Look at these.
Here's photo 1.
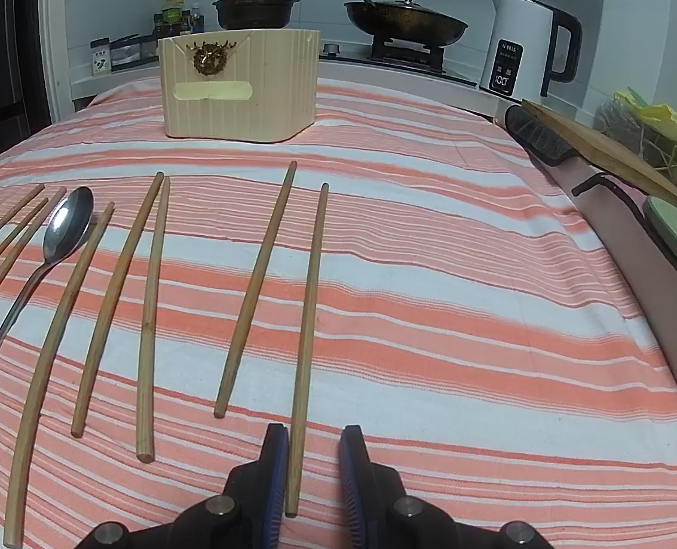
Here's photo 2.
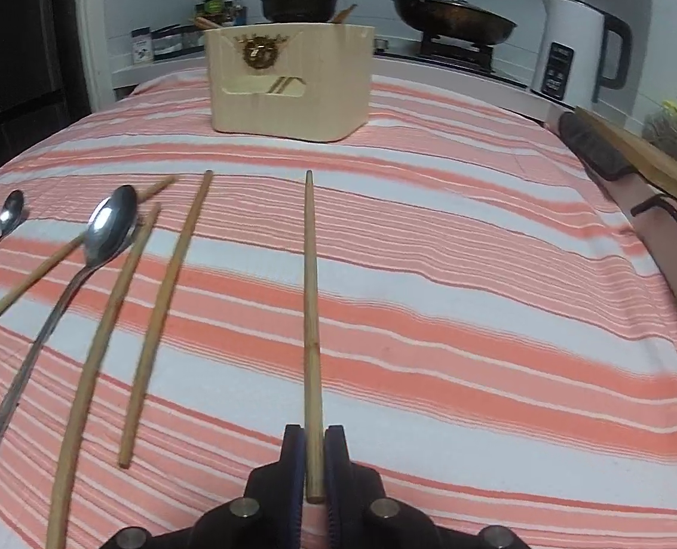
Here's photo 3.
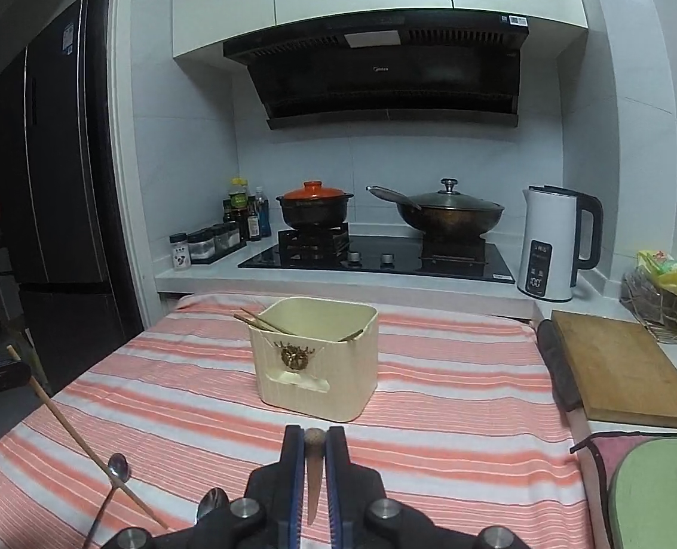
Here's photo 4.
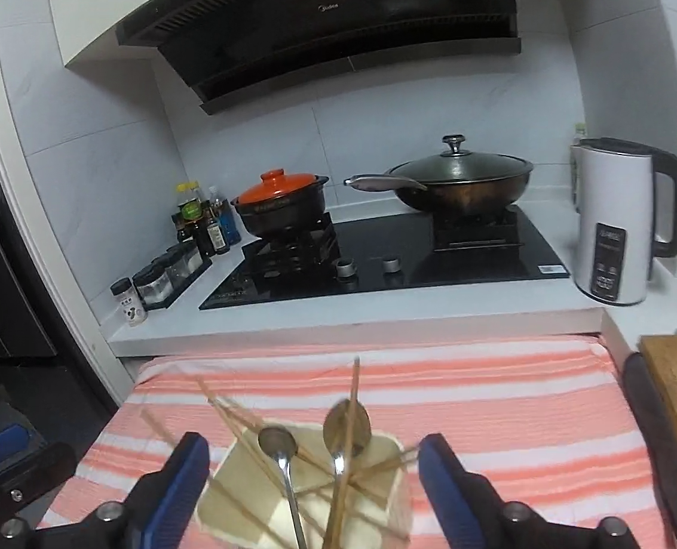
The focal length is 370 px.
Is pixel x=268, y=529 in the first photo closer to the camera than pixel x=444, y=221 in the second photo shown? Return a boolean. True
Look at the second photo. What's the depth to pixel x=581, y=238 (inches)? About 9.8 in
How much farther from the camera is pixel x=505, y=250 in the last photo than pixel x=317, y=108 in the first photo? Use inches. 8.0 in
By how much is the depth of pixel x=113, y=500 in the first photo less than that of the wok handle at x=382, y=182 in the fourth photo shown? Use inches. 17.8 in
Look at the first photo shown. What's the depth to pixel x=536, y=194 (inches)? About 12.7 in
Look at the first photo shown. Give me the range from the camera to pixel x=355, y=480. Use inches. About 3.4 in
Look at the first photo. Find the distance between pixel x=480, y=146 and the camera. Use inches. About 16.7 in
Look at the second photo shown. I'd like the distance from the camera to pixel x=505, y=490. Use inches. About 4.2 in
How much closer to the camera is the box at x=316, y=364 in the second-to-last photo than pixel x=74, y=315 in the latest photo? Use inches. 8.8 in
